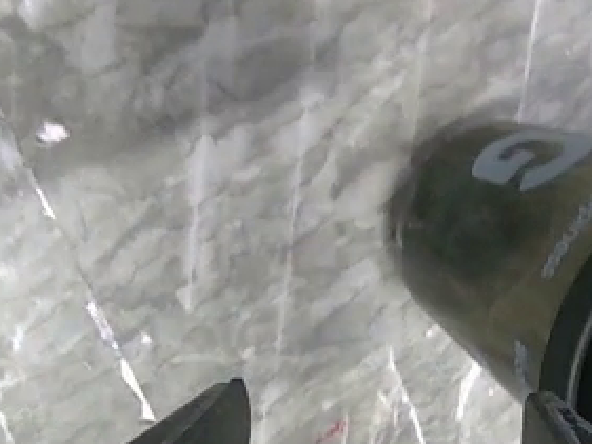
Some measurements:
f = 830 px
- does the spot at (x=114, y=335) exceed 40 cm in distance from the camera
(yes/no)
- No.
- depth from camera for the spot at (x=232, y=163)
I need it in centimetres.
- 22.7 cm.
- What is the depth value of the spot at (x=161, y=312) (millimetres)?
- 232 mm.
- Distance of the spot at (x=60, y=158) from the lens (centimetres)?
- 20.8 cm.
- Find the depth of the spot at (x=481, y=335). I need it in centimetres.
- 20.5 cm.
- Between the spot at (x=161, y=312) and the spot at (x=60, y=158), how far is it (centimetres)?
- 5.0 cm.
